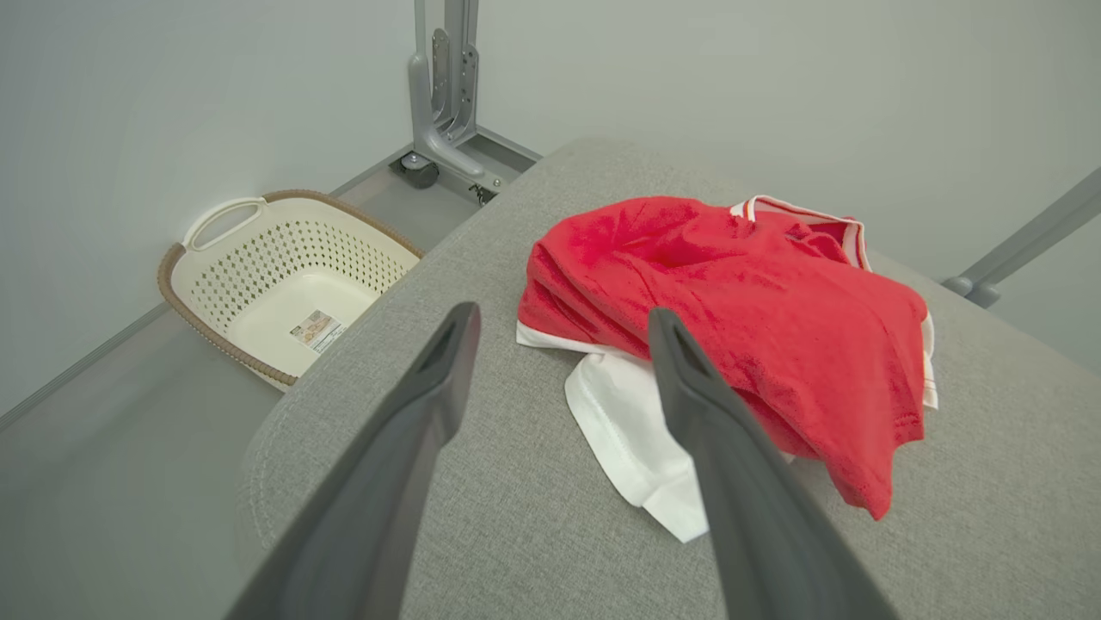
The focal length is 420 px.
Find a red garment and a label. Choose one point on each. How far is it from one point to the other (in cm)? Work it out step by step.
Red garment: pixel (804, 324), depth ≈ 19.7 cm
Label: pixel (319, 330), depth ≈ 65.8 cm
Offset in the image plane ≈ 48.1 cm
Depth offset = 65.8 - 19.7 = 46.1 cm
Straight-line distance = √(offset in the image plane² + depth offset²) = √(48.1² + 46.1²) = 66.6 cm
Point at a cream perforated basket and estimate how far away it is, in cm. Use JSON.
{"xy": [273, 285], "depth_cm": 66.4}
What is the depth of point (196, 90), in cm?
44.4
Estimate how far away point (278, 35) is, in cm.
49.1
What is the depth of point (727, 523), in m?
0.07
